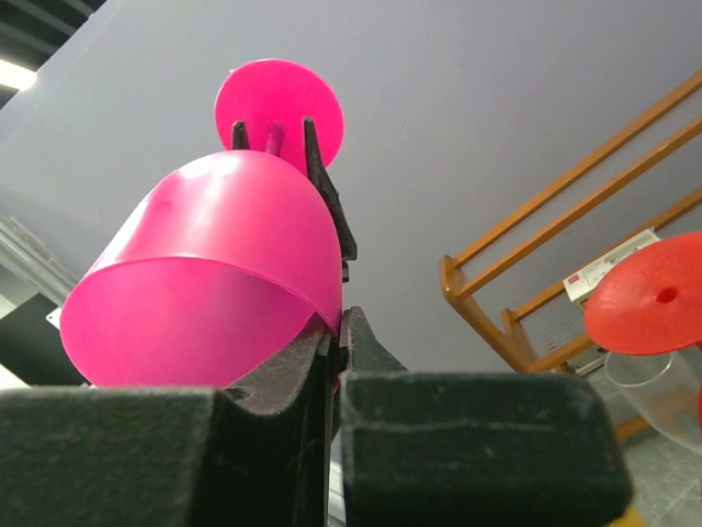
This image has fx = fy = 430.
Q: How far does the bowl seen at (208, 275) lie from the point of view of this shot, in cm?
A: 17.0 cm
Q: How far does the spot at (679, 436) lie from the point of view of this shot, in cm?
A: 35.3 cm
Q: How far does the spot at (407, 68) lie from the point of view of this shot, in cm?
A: 62.9 cm
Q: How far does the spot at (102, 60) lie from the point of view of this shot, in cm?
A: 64.5 cm
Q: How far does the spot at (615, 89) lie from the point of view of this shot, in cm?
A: 63.4 cm
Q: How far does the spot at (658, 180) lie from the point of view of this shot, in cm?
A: 67.4 cm
